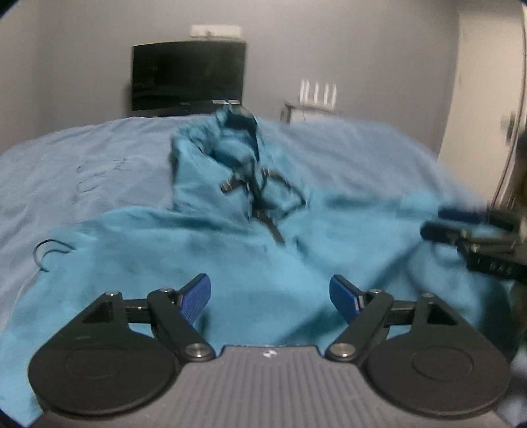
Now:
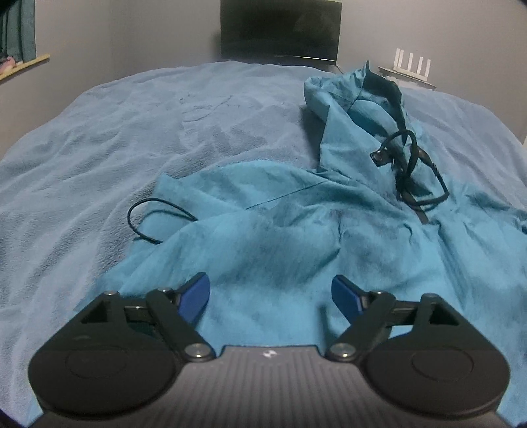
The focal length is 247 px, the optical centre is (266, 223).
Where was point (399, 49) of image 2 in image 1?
[304, 80]
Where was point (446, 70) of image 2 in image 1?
[354, 94]
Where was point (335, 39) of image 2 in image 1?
[240, 80]
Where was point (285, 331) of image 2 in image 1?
hidden
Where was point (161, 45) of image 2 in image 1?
[78, 98]
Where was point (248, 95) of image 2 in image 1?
[141, 155]
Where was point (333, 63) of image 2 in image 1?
[239, 104]
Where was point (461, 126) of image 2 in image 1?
[359, 151]
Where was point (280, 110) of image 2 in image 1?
[165, 170]
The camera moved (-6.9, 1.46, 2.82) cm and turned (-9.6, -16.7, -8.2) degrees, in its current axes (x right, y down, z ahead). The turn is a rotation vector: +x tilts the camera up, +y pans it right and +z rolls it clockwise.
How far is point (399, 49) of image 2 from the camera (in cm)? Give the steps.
In image 1: (304, 80)
Lens distortion: too large to triangulate
Depth by eye ~ 126.5 cm
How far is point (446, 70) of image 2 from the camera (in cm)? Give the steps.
In image 1: (354, 94)
Lens distortion: too large to triangulate
Depth by eye ~ 124.1 cm
